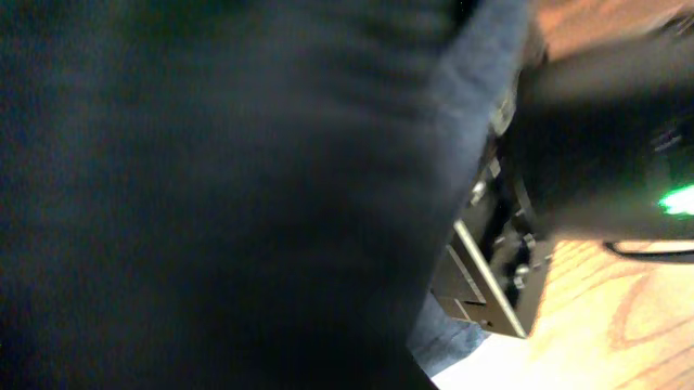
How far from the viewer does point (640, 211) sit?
0.238 ft

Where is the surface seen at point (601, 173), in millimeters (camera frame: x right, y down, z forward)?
(54, -5, 74)

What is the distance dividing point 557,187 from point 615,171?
0.039ft

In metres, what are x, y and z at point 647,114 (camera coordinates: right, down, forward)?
(0.057, -0.016, 0.067)

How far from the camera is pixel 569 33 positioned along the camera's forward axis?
215 millimetres

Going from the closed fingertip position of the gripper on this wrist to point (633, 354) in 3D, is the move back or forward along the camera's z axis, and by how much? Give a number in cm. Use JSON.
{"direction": "forward", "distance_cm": 15.0}

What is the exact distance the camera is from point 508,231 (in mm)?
99

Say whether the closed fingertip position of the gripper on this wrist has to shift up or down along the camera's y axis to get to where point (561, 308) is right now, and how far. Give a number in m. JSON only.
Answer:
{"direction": "down", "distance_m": 0.041}

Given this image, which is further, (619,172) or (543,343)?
(543,343)

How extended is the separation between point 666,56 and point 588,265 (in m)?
0.21

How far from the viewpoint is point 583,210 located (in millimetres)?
80

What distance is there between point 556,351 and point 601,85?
0.726 ft

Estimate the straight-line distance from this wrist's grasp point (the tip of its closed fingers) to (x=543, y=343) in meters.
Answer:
0.20

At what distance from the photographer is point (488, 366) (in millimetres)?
221

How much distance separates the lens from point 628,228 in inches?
3.04

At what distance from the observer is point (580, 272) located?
231mm

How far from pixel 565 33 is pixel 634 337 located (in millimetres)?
213

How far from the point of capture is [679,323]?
250 millimetres

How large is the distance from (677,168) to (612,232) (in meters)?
0.02

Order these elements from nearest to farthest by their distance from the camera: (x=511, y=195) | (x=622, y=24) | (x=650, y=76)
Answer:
1. (x=650, y=76)
2. (x=511, y=195)
3. (x=622, y=24)

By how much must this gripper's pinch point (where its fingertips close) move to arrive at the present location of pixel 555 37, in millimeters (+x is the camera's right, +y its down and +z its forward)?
(127, -130, 118)

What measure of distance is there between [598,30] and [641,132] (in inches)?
7.98

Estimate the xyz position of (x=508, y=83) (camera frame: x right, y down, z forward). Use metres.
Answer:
(0.039, -0.027, 0.086)

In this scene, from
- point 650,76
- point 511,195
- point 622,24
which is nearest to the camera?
point 650,76

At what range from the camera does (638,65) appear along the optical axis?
69 millimetres

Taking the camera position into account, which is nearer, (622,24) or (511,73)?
(511,73)

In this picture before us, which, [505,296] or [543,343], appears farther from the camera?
[543,343]
